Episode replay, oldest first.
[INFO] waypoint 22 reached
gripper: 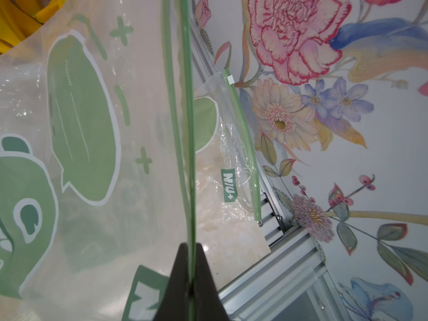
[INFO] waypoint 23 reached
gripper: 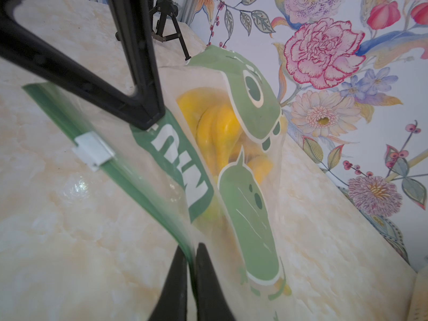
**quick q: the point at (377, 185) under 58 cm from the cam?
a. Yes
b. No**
a

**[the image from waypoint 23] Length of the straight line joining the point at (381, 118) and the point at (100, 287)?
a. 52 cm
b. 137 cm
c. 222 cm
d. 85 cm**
a

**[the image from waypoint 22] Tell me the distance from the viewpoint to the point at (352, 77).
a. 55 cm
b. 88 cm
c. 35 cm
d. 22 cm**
d

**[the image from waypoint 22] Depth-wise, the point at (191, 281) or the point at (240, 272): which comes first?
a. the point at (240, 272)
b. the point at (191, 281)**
b

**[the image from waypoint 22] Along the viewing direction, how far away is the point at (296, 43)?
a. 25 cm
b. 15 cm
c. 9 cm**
a

